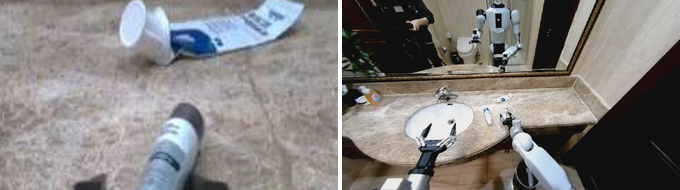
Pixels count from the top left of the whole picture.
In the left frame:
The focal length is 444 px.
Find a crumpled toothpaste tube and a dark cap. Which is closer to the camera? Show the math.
Crumpled toothpaste tube: at (212, 30), depth ≈ 36.9 cm
Dark cap: at (190, 116), depth ≈ 24.9 cm
Comparison: 24.9 < 36.9
Closer: dark cap
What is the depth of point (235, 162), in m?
0.244
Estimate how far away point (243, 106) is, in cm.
28.5
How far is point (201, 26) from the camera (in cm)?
37.5
